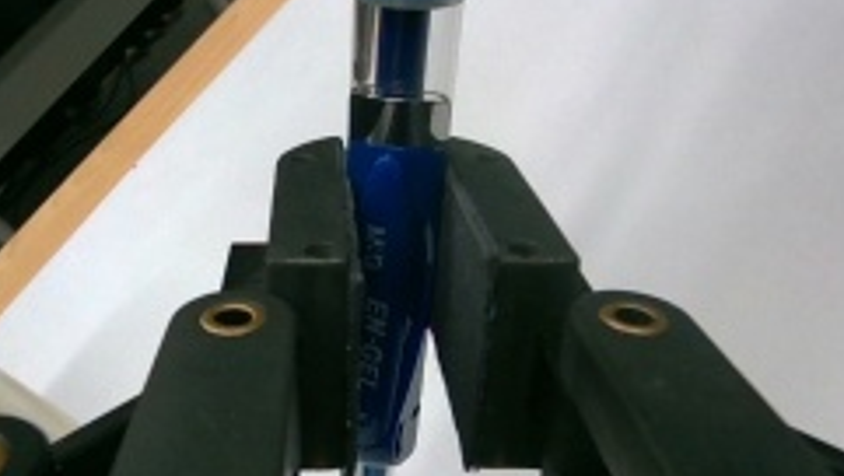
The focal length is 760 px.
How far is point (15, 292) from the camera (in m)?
0.435
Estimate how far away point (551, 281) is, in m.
0.082
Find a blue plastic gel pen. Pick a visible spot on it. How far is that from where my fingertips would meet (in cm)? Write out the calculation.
Where the fingertips would meet: pixel (400, 251), depth ≈ 11.2 cm
Blue plastic gel pen: pixel (407, 103), depth ≈ 9.9 cm
Ahead = object depth - fingertip depth = 9.9 - 11.2 = -1.3 cm
Right of the fingertips ≈ 0.0 cm
Down from the fingertips ≈ -2.0 cm
Straight-line distance = sqrt(ahead^2 + right^2 + down^2) = sqrt((-1.3)^2 + 0.0^2 + (-2.0)^2) = 2.4 cm
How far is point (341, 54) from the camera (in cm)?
39.7
